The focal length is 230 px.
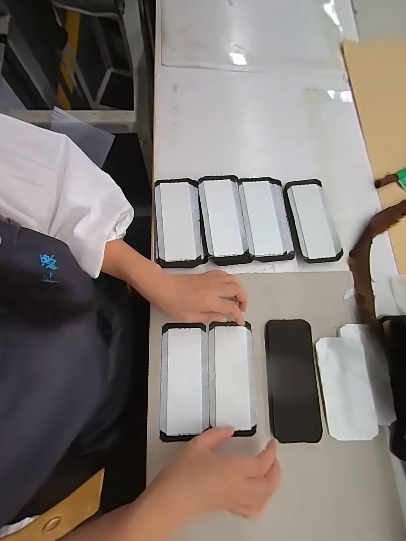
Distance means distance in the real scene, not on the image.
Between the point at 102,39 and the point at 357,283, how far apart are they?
142.4 centimetres

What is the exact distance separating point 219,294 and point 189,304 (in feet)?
0.16

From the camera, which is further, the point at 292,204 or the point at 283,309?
the point at 292,204

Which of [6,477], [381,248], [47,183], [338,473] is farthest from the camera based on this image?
[381,248]

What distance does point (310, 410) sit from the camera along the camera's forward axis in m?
0.35

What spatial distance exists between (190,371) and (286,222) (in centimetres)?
31.1

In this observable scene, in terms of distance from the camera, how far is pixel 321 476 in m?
0.33

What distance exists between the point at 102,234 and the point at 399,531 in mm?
588

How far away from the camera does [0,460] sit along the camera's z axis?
175mm

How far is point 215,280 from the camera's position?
0.35 metres

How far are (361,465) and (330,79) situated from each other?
0.74 meters

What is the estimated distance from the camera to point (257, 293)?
0.40 m

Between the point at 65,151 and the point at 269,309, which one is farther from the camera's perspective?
the point at 269,309

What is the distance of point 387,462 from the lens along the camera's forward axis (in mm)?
340

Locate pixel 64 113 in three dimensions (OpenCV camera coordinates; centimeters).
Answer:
(-34.2, -38.8, 56.6)

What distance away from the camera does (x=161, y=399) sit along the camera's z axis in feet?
1.12

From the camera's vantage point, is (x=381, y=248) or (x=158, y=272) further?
(x=381, y=248)

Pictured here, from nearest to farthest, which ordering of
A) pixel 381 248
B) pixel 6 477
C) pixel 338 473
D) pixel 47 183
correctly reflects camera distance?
1. pixel 6 477
2. pixel 47 183
3. pixel 338 473
4. pixel 381 248

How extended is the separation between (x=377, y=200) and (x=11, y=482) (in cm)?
63.2

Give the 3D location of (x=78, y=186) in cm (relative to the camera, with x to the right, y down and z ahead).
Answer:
(-18.3, -12.3, 33.4)

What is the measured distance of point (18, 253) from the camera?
0.686 ft

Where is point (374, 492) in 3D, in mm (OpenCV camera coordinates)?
(249, 323, 332)

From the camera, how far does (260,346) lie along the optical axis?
0.38m
